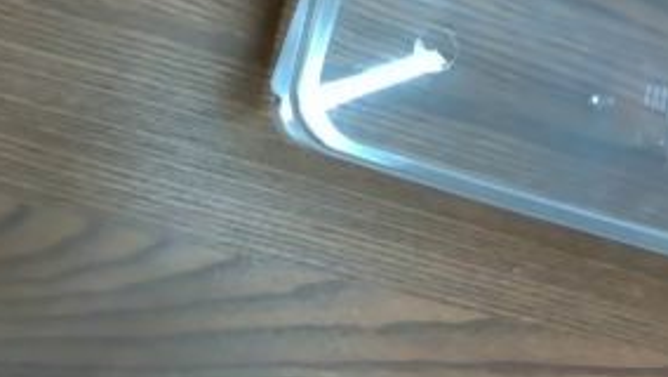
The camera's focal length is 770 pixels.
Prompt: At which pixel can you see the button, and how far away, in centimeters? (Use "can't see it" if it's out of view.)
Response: can't see it

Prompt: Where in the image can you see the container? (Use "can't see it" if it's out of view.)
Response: (332,41)

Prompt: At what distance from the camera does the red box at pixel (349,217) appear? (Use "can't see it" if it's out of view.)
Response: can't see it

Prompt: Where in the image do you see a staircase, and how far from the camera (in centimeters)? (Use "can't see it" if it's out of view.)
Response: can't see it

